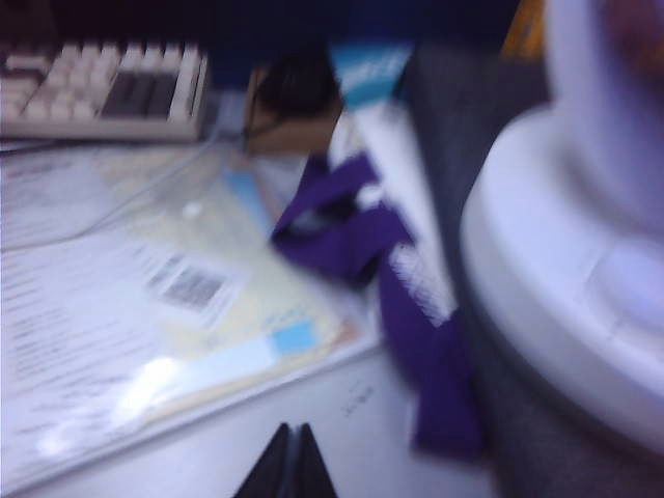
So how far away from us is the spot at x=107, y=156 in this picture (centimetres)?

about 41.7 centimetres

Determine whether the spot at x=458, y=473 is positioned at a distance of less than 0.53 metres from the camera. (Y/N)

Y

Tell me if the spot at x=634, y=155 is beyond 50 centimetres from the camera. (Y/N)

N

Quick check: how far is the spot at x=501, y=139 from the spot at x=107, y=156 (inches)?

about 13.0 inches

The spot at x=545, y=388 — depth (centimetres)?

about 20.3 centimetres

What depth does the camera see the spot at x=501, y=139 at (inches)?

about 10.6 inches

